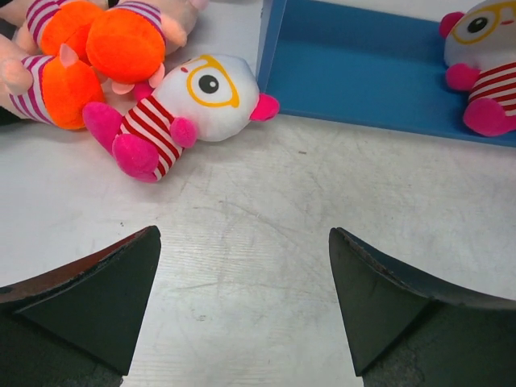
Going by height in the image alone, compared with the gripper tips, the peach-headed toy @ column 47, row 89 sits higher.
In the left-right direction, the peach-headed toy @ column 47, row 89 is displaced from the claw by 20.4 centimeters to the left.
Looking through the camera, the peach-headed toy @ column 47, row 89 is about 30.8 centimeters away.
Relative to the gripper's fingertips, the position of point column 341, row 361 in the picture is lower.
